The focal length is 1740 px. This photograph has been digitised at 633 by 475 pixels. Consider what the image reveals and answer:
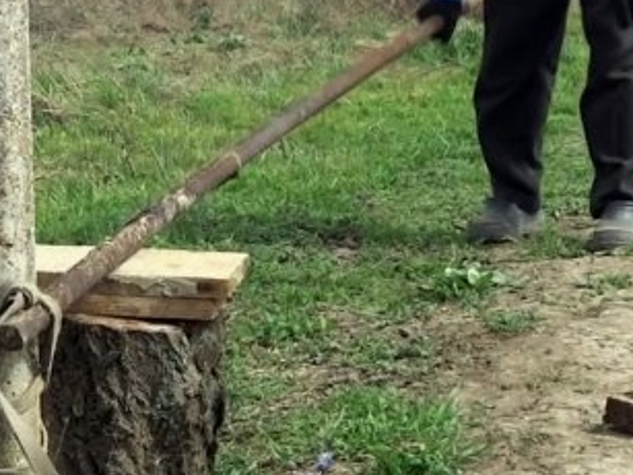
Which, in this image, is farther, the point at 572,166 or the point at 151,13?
the point at 151,13

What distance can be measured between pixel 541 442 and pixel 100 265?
106cm

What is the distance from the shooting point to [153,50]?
12558 millimetres

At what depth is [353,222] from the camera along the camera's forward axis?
241 inches

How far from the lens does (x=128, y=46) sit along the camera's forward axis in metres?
12.8

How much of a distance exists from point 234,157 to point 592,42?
204cm

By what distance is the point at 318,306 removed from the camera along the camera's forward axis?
4.93 meters

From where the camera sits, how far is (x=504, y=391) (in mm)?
4093

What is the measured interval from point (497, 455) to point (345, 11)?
37.2 feet

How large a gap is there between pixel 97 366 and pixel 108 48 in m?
9.59

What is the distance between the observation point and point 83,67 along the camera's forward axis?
1117 cm

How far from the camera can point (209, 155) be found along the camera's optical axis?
7.94 m

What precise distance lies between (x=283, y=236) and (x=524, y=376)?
6.04ft

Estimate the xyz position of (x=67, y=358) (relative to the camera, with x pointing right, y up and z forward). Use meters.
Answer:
(-0.48, -0.23, 3.35)

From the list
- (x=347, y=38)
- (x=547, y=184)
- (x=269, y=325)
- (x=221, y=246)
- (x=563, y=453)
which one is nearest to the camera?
(x=563, y=453)

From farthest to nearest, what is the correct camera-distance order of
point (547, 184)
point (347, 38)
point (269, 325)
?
point (347, 38)
point (547, 184)
point (269, 325)

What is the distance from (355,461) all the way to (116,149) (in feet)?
15.2

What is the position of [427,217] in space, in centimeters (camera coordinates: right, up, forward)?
(40, 7, 628)

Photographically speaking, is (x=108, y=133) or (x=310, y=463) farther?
(x=108, y=133)

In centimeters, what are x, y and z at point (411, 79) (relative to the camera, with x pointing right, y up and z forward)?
(59, 98, 1094)

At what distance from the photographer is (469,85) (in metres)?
10.4

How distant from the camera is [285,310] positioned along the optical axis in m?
4.87

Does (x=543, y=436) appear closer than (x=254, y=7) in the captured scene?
Yes
